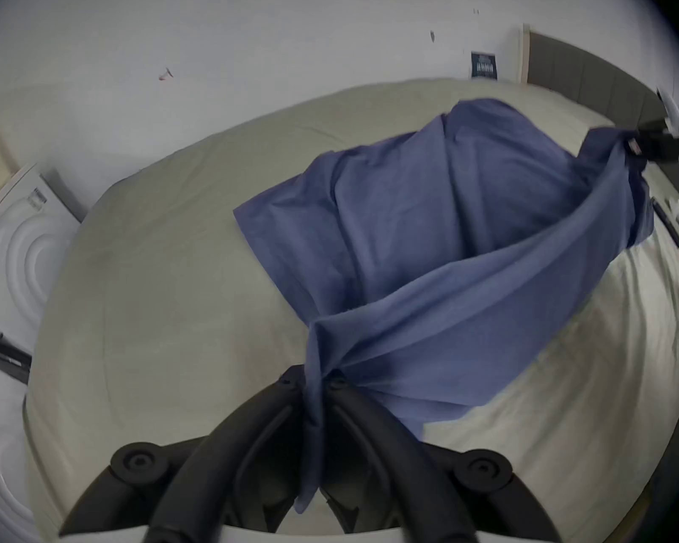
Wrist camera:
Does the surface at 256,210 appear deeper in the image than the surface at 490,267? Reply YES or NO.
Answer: YES
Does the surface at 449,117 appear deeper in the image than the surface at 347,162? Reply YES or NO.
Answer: YES
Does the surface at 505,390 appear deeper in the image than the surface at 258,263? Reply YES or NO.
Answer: NO
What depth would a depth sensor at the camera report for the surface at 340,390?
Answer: Looking through the camera, the surface at 340,390 is about 86 mm away.
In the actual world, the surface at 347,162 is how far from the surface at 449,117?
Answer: The 3D distance between the surface at 347,162 and the surface at 449,117 comes to 247 mm.
